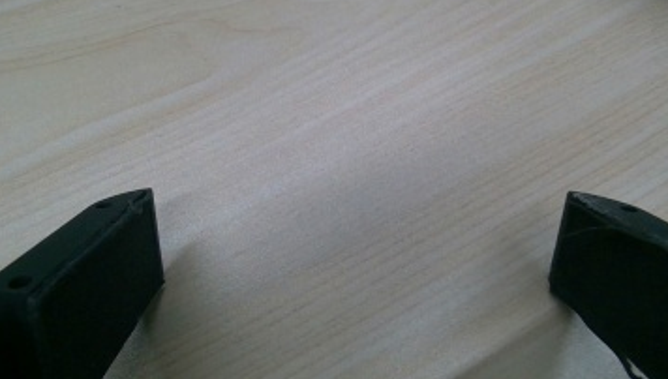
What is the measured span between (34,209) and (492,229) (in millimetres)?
136

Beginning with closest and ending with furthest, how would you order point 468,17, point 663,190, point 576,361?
1. point 576,361
2. point 663,190
3. point 468,17

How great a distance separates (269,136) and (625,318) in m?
0.101

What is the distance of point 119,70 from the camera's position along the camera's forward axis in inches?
5.46

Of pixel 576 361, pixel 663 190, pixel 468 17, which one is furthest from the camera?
pixel 468 17

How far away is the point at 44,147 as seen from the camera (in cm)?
12.6

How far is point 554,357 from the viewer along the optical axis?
0.348 ft

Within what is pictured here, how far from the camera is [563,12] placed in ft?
0.524

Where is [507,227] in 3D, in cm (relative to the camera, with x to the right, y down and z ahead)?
(5.1, 1.1, 12.1)

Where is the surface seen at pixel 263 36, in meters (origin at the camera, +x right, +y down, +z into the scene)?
(-0.026, -0.056, 0.147)

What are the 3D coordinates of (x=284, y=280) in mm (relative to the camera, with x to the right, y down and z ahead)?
(-14, 25, 112)

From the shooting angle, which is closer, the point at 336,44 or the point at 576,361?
the point at 576,361

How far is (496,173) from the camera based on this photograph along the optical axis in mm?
129

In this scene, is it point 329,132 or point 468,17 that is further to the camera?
point 468,17

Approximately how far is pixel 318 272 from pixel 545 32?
4.90 inches

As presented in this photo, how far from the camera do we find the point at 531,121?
138 mm

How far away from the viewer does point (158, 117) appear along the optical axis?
13.2 centimetres

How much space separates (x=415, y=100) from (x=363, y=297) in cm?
6.9

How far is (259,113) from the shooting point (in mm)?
135

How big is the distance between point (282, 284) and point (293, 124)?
0.170ft

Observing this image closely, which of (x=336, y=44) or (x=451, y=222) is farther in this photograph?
(x=336, y=44)

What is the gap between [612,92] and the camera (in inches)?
5.66

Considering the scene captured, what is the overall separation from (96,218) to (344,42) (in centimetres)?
10.6
